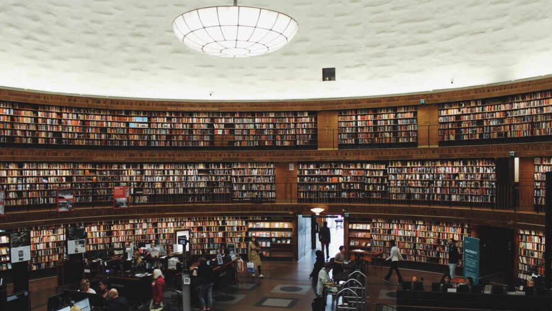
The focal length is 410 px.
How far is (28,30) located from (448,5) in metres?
8.37

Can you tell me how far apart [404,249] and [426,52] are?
21.2 feet

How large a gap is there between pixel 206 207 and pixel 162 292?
18.1 feet

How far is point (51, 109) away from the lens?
1291 centimetres

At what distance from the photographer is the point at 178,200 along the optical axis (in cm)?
1461

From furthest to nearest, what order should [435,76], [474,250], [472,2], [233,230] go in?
[233,230], [435,76], [474,250], [472,2]

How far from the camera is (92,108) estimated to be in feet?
43.8

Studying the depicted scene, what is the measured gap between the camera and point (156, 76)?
39.8 ft

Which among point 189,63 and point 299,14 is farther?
point 189,63

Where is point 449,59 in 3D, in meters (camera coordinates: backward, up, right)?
(-10.53, 2.47, 4.45)

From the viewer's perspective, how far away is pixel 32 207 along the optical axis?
1231 cm

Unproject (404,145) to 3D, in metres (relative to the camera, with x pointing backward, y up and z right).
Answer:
(-14.03, 0.35, 4.40)

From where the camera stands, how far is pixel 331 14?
313 inches

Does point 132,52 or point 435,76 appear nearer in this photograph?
point 132,52

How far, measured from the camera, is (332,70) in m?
11.4

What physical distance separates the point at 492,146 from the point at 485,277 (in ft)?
12.2

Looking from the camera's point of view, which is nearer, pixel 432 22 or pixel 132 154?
pixel 432 22

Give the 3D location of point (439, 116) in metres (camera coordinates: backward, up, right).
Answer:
(-13.29, 1.28, 5.31)

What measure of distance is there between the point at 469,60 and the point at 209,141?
8.81 metres

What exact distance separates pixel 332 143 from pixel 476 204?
5.00 m

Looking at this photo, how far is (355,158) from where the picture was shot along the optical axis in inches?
543

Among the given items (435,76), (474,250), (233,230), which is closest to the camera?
(474,250)

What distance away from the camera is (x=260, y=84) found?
13.3 metres
